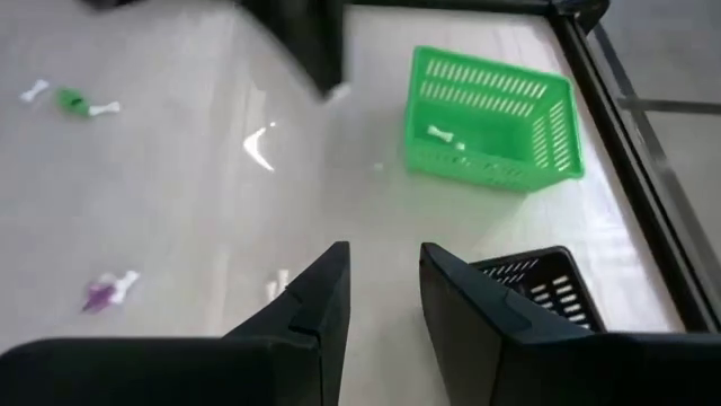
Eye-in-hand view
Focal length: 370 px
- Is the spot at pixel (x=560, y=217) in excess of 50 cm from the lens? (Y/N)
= N.
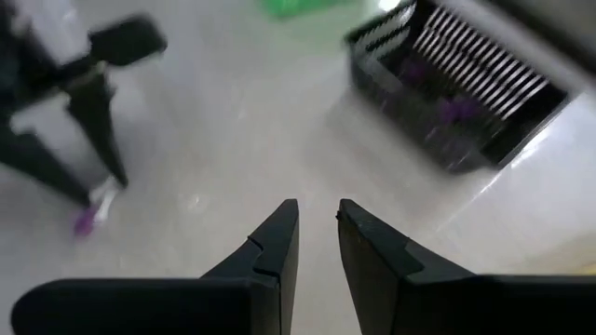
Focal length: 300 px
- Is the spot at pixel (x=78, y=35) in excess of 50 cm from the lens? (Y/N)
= N.
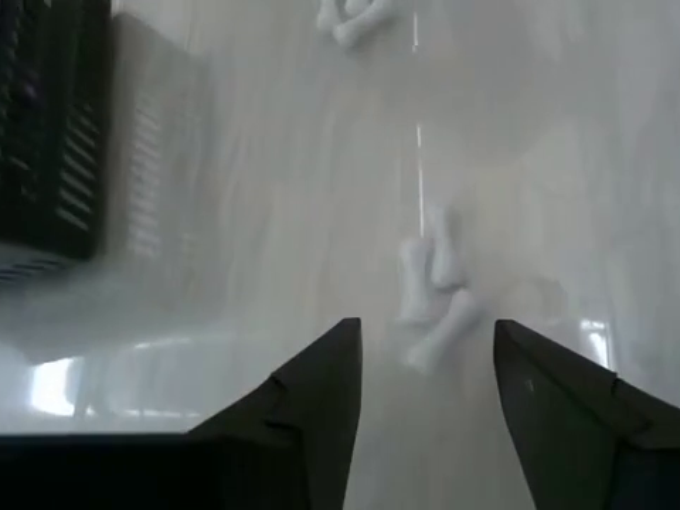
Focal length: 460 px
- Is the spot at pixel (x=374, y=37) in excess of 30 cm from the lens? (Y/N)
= N.
